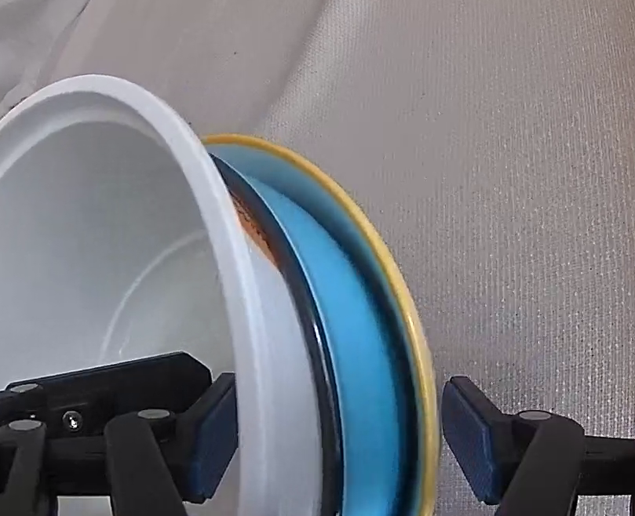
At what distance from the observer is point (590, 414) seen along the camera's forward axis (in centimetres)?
13.6

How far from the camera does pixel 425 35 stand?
0.20 m

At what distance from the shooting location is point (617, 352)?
134 millimetres

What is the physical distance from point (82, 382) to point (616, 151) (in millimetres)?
147

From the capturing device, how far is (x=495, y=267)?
16.3 cm

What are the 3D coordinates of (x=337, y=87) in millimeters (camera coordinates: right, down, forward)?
(7, -67, 224)

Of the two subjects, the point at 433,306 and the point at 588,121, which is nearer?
the point at 588,121

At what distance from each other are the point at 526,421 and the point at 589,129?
9.5 centimetres

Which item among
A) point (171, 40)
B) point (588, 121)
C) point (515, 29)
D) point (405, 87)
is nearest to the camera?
point (588, 121)

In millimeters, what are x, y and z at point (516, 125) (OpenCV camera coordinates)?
(60, -40, 166)

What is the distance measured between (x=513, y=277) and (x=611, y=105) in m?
0.06

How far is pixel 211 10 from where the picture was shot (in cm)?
32.1

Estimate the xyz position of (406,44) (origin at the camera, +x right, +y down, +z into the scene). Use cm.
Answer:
(3.2, -7.8, 20.2)

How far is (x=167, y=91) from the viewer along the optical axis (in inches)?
13.13

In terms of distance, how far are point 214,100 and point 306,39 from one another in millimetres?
67

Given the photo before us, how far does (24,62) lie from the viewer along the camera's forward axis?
2.389 feet

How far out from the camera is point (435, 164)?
185mm

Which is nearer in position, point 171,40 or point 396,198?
point 396,198

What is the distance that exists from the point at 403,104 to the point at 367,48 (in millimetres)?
35

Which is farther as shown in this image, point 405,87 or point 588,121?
point 405,87

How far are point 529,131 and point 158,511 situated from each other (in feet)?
0.47

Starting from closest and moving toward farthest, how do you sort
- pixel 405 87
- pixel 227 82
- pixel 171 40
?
1. pixel 405 87
2. pixel 227 82
3. pixel 171 40

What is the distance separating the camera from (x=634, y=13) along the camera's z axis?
0.14 metres
